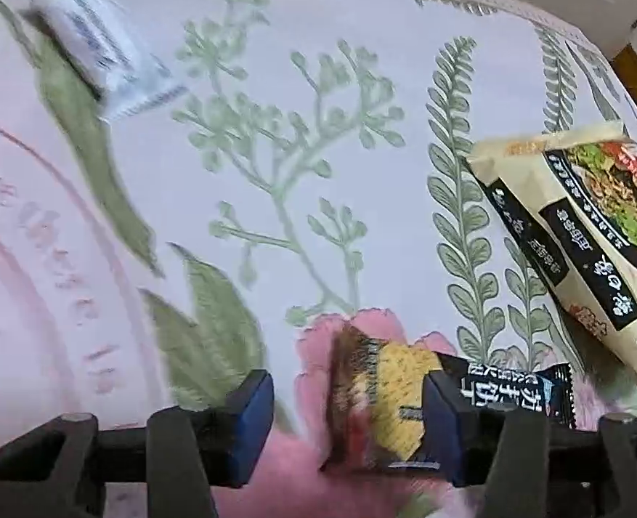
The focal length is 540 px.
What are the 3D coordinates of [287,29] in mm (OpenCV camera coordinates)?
(-20, -139, 308)

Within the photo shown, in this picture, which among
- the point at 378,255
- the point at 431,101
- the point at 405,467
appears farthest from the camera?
the point at 431,101

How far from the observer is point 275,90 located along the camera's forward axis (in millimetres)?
280

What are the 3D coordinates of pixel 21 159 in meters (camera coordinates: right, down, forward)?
(-0.131, -0.043, 0.211)

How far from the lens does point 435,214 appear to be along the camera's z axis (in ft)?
0.910

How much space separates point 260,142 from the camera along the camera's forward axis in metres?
0.260

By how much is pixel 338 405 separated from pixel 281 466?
0.034 m

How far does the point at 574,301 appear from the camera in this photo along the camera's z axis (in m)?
0.261

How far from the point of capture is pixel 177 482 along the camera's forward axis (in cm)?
7.7

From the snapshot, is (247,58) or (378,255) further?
(247,58)

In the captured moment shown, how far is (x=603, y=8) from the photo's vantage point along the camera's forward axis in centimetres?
134.8

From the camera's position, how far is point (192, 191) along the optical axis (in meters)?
0.233

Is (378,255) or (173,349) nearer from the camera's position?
(173,349)

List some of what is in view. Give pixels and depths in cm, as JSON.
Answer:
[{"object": "white snack bar", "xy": [104, 41], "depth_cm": 22.7}, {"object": "cream noodle bag", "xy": [612, 237], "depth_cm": 26.6}]

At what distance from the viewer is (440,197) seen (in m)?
0.284

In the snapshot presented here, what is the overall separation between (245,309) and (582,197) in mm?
194

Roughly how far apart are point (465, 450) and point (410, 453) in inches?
3.77

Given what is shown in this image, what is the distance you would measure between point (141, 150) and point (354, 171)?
106mm
